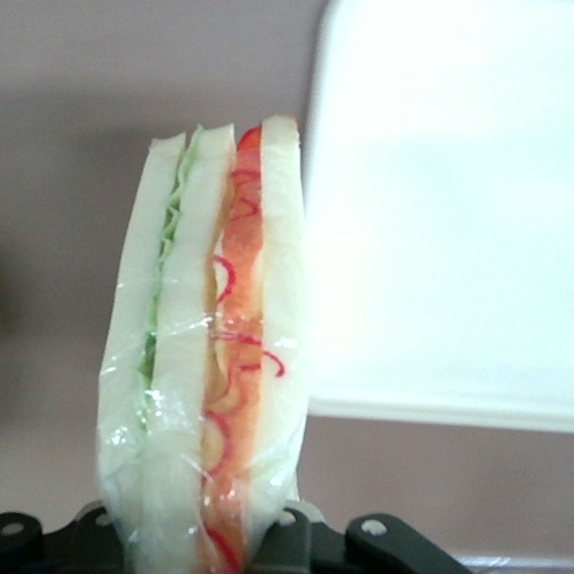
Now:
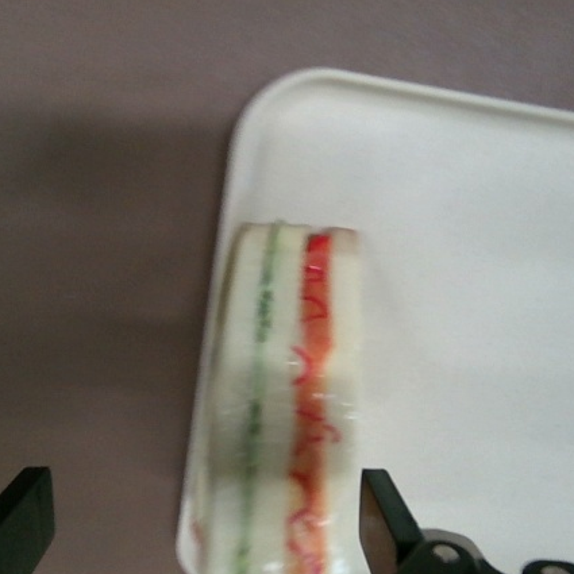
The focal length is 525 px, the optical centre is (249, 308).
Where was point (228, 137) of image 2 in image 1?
[312, 22]
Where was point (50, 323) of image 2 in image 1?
hidden
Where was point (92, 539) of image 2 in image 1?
hidden
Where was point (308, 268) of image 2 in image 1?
moved
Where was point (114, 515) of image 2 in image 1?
hidden
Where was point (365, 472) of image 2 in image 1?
on the gripper
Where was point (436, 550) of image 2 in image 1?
on the gripper
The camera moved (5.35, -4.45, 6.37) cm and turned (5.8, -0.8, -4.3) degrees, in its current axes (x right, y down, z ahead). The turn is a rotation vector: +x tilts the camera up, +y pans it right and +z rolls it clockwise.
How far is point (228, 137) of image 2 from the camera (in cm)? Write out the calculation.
Same point in image 1: (312, 22)
Lens distortion: small
With the camera's turn undone = (312, 22) rotated by (-5.8, 0.8, 4.3) degrees = (335, 92)
Parallax in x = 335 - 228 = 107 px
Pixels from centre = 335 - 249 = 86 px
Depth = (focal length * move right - pixels from centre * move ahead) / parallax = (525 * 5.35 - 86 * 6.37) / 107 = (2808.75 - 547.82) / 107 = 2260.93 / 107 = 21.1 cm
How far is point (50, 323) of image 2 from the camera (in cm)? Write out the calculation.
Same point in image 1: hidden, so can't triangulate
Depth ≈ 24.3 cm
